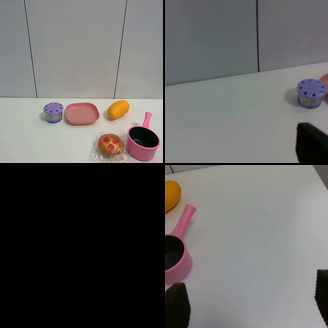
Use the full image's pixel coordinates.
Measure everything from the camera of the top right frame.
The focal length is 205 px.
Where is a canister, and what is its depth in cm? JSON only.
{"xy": [311, 93], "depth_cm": 52.3}
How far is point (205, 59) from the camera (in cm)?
64.6
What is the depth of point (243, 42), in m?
0.617
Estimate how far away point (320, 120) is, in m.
0.511
